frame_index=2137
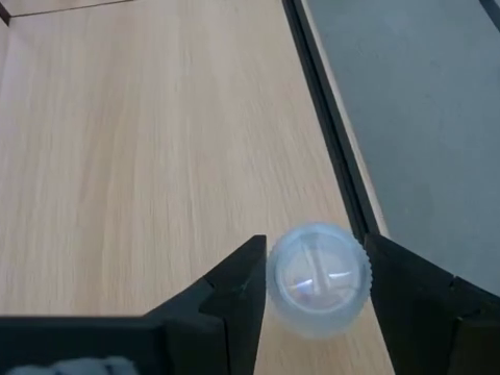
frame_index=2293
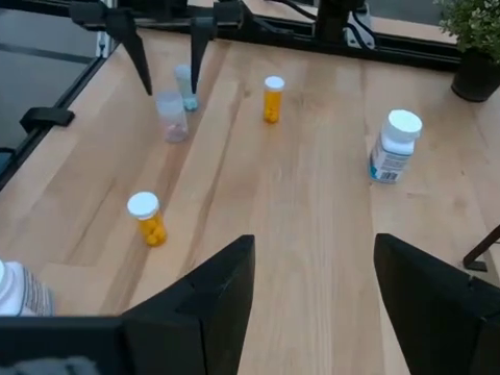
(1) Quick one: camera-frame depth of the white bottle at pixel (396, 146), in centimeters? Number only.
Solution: 37.1
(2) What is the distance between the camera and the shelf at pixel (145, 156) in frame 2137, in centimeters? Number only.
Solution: 20.2
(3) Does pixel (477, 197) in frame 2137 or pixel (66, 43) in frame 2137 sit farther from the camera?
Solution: pixel (477, 197) in frame 2137
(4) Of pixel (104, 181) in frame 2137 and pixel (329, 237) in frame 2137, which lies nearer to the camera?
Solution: pixel (329, 237) in frame 2137
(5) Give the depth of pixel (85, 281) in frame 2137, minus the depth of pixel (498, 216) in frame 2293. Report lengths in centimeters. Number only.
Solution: -20.9
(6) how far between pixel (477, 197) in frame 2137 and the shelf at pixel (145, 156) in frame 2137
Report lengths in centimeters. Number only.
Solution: 99.6
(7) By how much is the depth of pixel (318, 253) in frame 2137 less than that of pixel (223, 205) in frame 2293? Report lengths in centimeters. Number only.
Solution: 29.6
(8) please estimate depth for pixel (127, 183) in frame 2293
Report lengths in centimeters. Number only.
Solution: 40.6
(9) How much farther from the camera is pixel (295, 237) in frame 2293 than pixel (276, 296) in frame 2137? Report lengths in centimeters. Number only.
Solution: 27.0
